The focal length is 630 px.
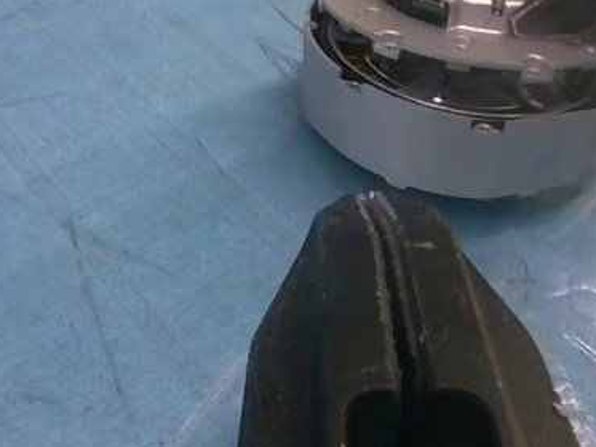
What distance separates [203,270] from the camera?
0.147 meters

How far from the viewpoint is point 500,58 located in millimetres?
139

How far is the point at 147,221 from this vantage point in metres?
0.156

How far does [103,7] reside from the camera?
8.88 inches

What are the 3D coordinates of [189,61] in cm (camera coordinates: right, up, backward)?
(-3.5, 5.4, -20.5)

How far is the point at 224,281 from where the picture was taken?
0.145m

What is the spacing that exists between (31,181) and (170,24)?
0.285 ft

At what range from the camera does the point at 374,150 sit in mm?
161

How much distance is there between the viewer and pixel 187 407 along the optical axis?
124 mm

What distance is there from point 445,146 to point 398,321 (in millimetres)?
90

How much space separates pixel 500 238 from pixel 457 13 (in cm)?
5.7

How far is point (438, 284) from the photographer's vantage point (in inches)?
2.81

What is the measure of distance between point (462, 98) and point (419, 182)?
0.025 m

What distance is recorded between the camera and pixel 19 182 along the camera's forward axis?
0.162 m

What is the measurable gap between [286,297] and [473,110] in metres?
0.087

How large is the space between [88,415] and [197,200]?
0.060 meters

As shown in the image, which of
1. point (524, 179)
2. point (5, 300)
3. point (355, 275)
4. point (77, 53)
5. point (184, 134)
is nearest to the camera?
point (355, 275)

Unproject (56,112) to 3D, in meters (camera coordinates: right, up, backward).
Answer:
(-0.070, 0.033, -0.182)

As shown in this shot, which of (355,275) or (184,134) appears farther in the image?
(184,134)

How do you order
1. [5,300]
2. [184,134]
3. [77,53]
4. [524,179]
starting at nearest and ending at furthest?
[5,300] → [524,179] → [184,134] → [77,53]

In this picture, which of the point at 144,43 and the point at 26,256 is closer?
the point at 26,256

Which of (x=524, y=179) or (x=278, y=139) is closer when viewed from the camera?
(x=524, y=179)

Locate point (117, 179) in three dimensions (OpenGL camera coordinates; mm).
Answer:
(-47, 12, -165)
